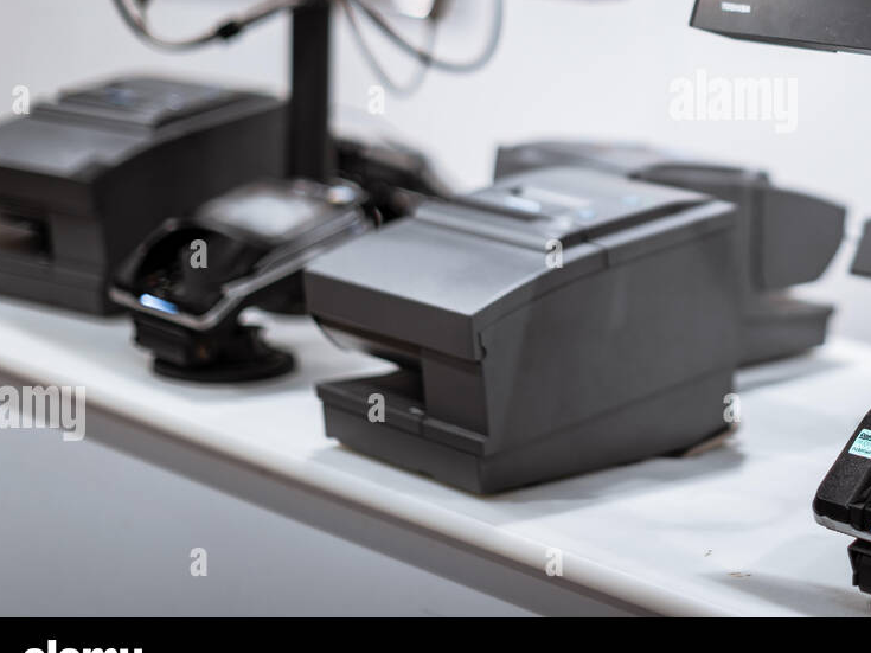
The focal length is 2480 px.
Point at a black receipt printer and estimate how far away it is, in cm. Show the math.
Position in the image: (533, 328)
Endpoints: (318, 388), (734, 298)
Span in the image = √((734 − 318)² + (388 − 298)²) = 426 px
Physical span ≈ 26.9 cm
Depth = focal length × physical span / span in the image = 2480 × 26.9 / 426 = 156.6 cm
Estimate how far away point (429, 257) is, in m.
1.57
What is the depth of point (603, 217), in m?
1.59
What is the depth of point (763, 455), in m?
1.64
